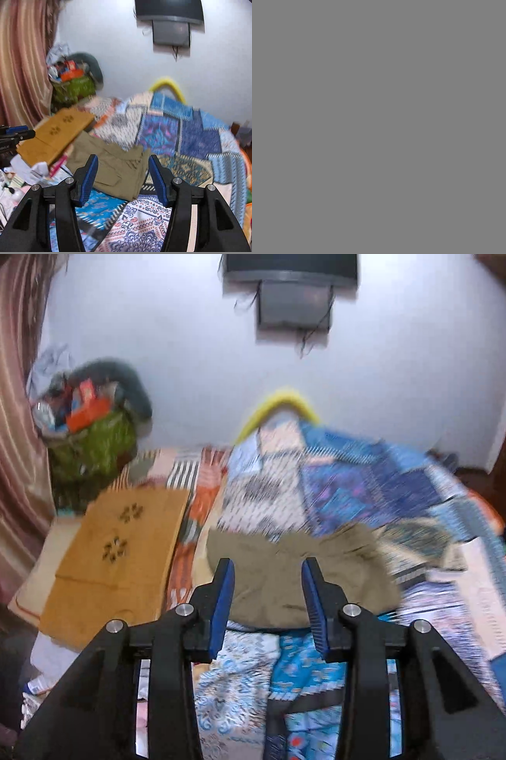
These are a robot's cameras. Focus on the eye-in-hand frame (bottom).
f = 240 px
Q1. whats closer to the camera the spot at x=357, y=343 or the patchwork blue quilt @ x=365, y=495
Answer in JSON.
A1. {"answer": "patchwork blue quilt @ x=365, y=495"}

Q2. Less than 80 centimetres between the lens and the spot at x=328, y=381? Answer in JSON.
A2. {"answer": false}

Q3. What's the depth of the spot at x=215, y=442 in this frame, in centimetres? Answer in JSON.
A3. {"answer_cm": 153.7}

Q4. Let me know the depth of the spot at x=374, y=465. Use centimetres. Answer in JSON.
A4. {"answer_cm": 66.5}

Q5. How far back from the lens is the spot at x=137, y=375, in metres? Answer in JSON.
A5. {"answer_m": 1.200}

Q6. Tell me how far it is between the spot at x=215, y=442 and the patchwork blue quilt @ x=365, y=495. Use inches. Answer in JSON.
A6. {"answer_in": 45.9}

